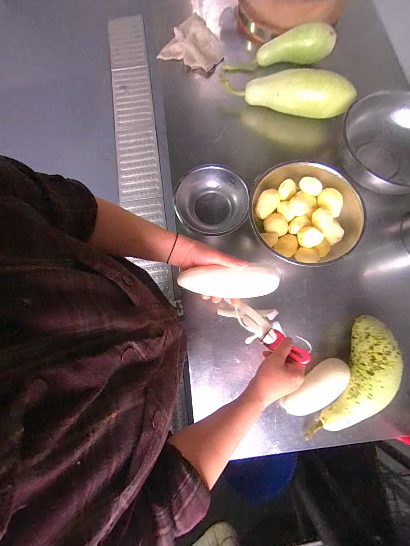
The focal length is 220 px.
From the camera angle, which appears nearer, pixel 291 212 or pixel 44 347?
pixel 44 347

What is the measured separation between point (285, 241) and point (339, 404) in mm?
353

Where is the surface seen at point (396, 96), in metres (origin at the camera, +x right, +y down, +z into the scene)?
(0.504, -0.465, 0.574)

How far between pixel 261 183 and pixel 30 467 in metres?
0.549

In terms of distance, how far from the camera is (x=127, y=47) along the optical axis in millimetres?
1982

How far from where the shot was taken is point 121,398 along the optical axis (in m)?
0.194

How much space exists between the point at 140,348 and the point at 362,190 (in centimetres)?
72.7

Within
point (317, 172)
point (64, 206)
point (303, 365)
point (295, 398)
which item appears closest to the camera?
point (64, 206)

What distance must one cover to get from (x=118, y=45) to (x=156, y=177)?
5.075 feet

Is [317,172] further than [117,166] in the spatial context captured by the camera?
No

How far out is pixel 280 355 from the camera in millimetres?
374

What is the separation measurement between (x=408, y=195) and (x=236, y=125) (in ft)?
1.757

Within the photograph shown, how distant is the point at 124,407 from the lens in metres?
0.195

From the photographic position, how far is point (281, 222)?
0.524 meters

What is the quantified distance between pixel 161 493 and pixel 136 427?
0.128 meters

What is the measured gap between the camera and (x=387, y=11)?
799 millimetres

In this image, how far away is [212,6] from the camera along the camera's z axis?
83.7 centimetres

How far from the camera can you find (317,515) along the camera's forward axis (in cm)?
81.6

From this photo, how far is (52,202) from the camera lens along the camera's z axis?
25.3 cm

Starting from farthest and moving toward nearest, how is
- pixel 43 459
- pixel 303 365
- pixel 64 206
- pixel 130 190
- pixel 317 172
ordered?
pixel 130 190 → pixel 317 172 → pixel 303 365 → pixel 64 206 → pixel 43 459

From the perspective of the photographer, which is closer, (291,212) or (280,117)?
(291,212)

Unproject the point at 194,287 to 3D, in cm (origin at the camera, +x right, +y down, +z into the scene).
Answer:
(-1.9, 2.6, 38.3)

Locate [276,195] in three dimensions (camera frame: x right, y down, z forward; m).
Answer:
(0.173, -0.187, 0.529)
